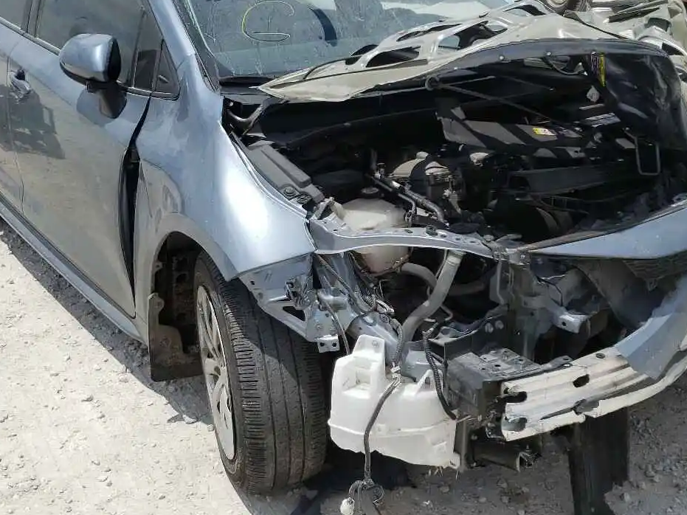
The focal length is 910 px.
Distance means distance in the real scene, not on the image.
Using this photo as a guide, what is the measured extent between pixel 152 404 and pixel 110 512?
0.63m

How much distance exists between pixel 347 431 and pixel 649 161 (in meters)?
1.44

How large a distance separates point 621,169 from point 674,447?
0.99 meters

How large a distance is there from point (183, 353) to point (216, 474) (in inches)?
17.3

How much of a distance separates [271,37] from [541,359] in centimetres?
152

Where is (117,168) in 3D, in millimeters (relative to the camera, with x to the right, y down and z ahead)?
(-800, -318, 3271)

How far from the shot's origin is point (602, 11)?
13.6 feet

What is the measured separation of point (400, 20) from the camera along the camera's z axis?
3569mm

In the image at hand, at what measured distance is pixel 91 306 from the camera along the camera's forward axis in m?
4.52

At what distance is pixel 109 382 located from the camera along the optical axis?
3822mm

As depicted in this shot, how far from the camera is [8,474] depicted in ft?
10.8

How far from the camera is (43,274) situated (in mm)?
4859

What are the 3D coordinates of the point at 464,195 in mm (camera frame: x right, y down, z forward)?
(391, -199, 2928)

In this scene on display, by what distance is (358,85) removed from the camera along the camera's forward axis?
9.11 ft

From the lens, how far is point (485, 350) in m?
2.49

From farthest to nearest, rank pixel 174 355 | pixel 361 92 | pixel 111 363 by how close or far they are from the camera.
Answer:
pixel 111 363 > pixel 174 355 > pixel 361 92

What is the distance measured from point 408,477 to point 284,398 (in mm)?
580

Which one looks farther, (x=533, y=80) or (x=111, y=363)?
(x=111, y=363)

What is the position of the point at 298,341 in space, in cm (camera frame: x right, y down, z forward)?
(-13, 25, 279)

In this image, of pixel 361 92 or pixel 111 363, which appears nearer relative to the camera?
pixel 361 92

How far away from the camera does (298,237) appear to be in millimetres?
2601

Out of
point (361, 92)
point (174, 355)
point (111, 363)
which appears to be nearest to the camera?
point (361, 92)
